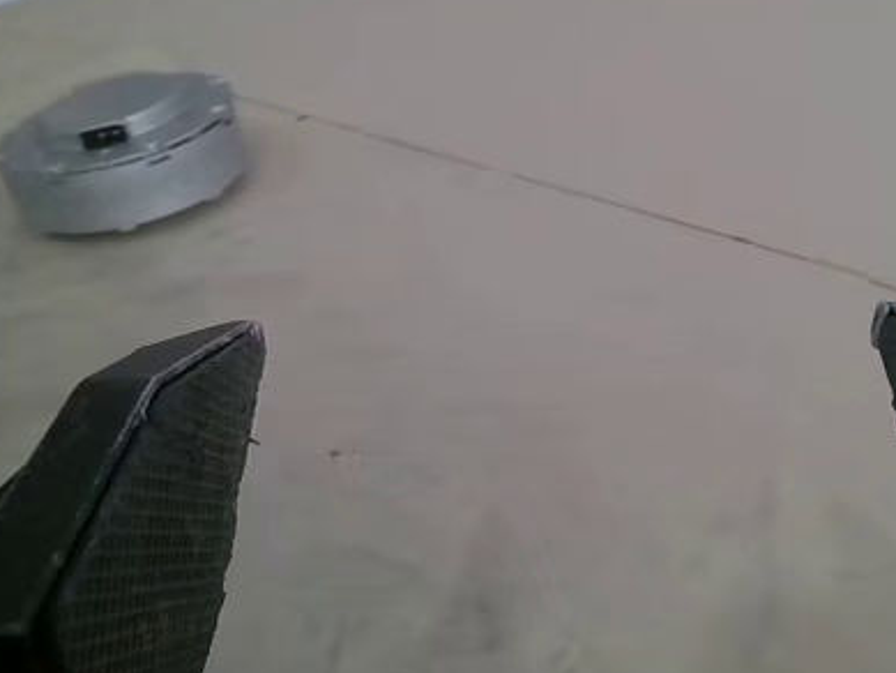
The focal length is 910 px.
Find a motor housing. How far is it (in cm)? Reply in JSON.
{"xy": [123, 153], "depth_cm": 32.6}
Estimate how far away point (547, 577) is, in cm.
17.8
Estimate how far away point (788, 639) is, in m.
0.157
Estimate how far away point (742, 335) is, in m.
0.233
